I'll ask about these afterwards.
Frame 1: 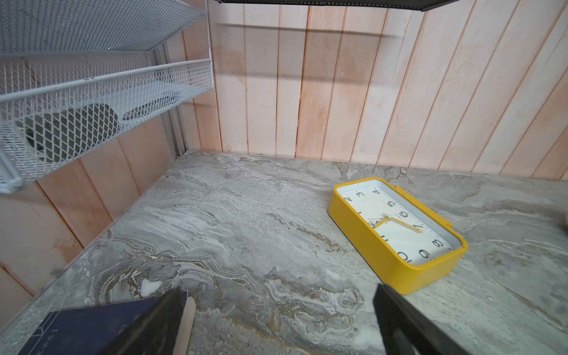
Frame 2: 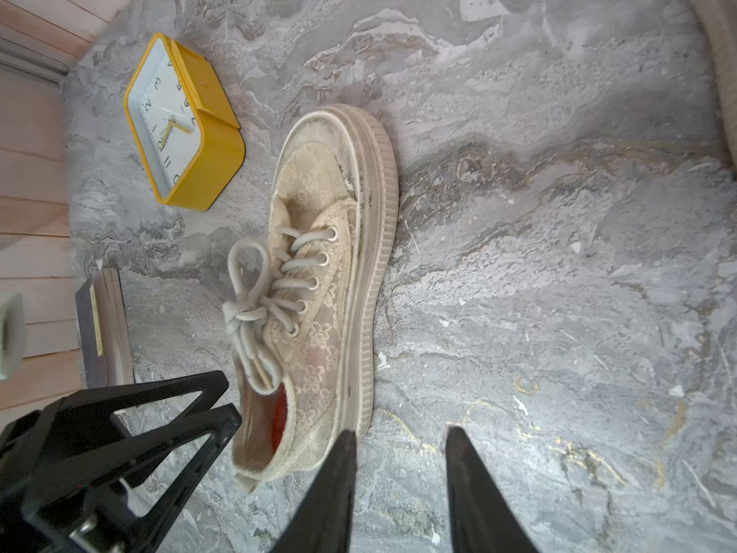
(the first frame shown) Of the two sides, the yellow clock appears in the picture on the right.
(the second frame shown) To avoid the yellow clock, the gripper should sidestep right.
